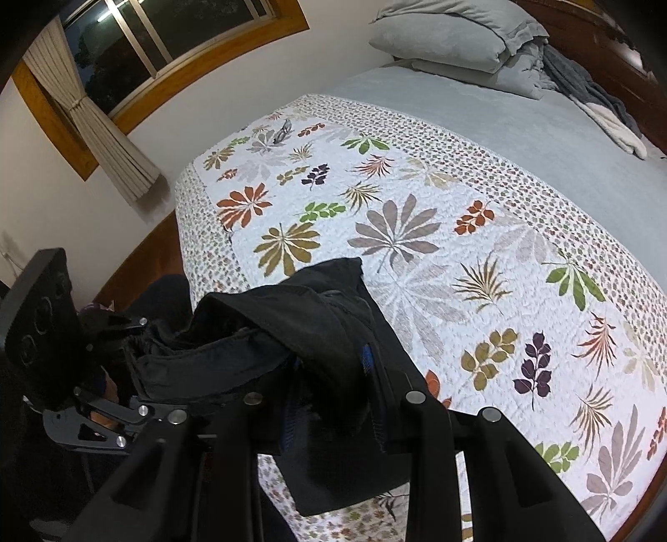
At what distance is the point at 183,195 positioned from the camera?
76.5 centimetres

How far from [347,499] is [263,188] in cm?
68.0

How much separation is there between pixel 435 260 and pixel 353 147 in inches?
16.88

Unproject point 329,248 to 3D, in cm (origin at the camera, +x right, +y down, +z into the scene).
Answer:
(-0.8, -6.5, 47.4)

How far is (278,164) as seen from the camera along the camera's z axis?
26.43 inches

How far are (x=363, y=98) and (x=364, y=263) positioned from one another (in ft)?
2.549

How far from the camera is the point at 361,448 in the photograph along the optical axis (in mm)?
251

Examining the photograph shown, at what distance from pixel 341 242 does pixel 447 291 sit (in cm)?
21.4

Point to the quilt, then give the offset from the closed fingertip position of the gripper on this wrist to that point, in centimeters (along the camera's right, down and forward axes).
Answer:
[417,233], offset (14.7, -12.5, 30.3)

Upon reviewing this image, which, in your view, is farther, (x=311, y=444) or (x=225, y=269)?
(x=225, y=269)

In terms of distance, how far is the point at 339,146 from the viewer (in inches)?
25.48

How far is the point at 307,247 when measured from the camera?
0.487 meters

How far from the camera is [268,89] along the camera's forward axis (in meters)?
1.252

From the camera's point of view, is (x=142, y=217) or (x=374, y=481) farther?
(x=142, y=217)

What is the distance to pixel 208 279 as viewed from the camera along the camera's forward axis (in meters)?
0.507

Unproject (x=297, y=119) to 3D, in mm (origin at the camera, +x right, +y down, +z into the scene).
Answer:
(-136, -612, 809)

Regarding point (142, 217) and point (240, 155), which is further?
point (142, 217)

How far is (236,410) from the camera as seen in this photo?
0.237ft
